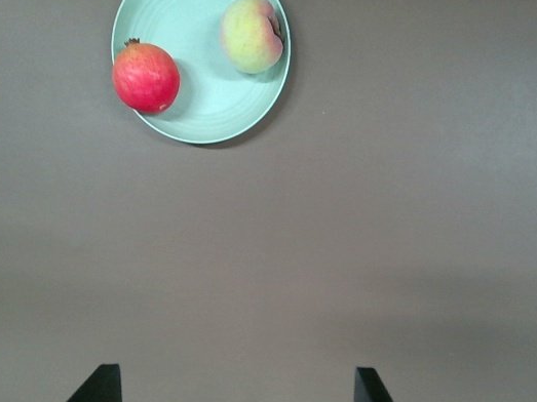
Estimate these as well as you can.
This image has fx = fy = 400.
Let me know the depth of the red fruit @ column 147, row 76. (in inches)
17.9 inches from the camera.
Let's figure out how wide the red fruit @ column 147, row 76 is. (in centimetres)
Approximately 7.8 centimetres.
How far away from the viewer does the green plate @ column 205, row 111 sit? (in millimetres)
I'd estimate 524 millimetres.
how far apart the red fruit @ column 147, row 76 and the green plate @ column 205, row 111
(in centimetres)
~9.2 centimetres
